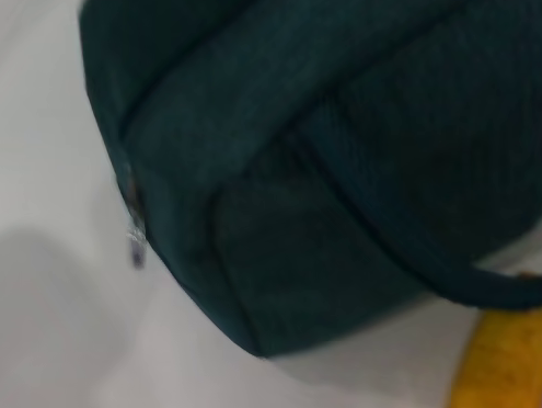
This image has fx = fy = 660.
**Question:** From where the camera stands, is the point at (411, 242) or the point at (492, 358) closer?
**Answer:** That's the point at (411, 242).

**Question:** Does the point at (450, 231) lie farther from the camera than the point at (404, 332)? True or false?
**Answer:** false

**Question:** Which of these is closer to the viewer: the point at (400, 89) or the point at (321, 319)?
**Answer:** The point at (400, 89) is nearer the lens.

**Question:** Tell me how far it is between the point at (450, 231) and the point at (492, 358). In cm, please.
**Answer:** Looks like 5.7 cm.

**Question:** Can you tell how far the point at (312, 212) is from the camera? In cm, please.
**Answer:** I'd say 24.2 cm.

